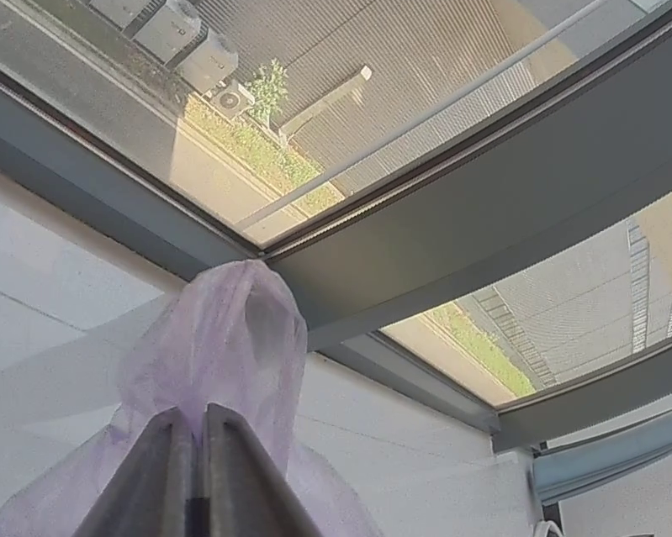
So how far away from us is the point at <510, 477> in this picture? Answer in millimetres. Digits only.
1831
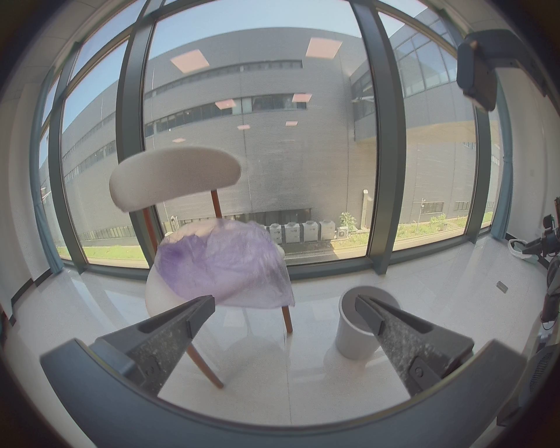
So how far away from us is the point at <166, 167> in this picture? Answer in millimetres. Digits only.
446
